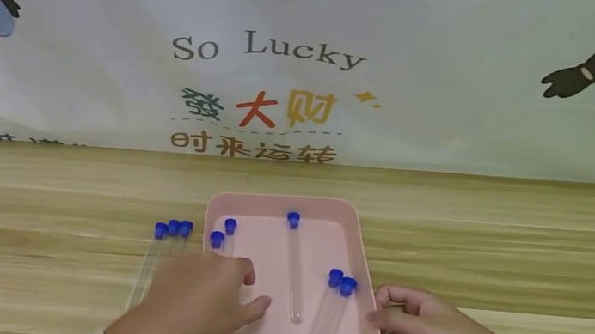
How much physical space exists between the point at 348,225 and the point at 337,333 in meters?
0.162

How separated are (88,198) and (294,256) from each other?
29.5 centimetres

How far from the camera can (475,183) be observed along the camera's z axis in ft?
2.264

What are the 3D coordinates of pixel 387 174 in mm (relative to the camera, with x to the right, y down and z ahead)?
(131, 12, 691)

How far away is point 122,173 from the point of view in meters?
0.631

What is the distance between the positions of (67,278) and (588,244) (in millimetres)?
629

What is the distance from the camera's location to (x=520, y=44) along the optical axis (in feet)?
1.496

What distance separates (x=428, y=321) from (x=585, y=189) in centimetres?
41.9

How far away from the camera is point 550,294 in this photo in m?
0.537

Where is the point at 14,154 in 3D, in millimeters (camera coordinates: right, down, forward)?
(-437, -22, 632)

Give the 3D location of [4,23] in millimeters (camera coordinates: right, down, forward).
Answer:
(-333, -183, 461)

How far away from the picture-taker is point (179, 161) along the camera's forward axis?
66.7 cm

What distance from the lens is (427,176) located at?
695 millimetres

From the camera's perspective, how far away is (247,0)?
43.8cm

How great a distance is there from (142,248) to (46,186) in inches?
7.62

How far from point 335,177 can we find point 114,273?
34.4 cm

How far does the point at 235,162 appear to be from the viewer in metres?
0.681

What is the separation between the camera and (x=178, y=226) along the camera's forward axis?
1.805 feet
